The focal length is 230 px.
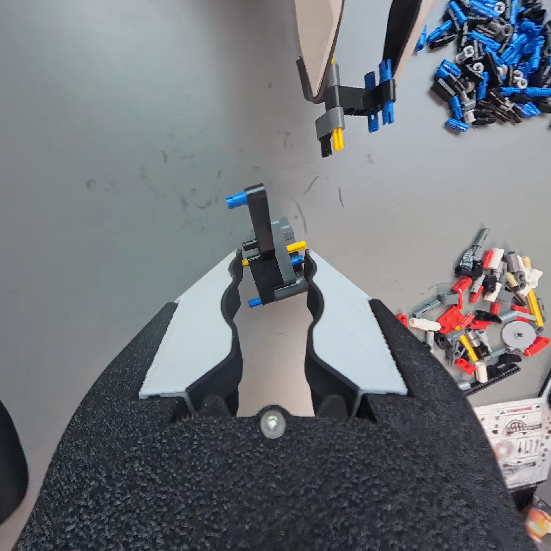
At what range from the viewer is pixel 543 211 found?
0.646ft

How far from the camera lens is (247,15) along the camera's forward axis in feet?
0.489

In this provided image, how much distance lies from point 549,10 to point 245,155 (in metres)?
0.253

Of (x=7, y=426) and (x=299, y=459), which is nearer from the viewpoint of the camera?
(x=299, y=459)

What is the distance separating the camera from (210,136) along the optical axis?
156 mm

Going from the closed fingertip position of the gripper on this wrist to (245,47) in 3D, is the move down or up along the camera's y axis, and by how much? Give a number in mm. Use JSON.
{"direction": "up", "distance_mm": 135}

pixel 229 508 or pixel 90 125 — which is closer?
pixel 229 508

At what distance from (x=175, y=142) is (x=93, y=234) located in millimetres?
82

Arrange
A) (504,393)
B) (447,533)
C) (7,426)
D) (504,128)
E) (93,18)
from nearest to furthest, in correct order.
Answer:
(447,533) → (93,18) → (7,426) → (504,128) → (504,393)

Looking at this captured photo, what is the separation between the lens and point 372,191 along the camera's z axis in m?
0.176

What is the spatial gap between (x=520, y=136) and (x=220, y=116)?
23.4 centimetres

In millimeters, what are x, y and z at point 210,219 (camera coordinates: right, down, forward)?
(-46, -40, 164)

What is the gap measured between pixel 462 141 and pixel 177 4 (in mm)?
219

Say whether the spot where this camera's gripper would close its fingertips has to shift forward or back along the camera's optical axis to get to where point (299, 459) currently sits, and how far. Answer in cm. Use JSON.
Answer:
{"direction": "back", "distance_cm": 10.6}

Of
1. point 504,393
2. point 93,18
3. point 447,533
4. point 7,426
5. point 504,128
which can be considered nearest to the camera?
point 447,533

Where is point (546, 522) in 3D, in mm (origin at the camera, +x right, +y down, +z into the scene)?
(262, 238, 223)

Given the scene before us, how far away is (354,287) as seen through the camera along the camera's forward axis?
101 millimetres

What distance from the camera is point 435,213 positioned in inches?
7.28

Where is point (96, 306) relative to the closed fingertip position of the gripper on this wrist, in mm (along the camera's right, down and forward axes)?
(-125, 36, 9)

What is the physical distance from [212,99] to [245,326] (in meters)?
0.159

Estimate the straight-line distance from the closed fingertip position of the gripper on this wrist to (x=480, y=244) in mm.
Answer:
170

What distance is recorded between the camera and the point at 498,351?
20.7 centimetres

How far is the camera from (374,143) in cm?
17.1

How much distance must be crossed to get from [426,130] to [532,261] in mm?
150

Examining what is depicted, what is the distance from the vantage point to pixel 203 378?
0.065 metres

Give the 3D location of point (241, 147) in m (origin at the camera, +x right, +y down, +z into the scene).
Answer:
(-0.024, -0.088, 0.160)
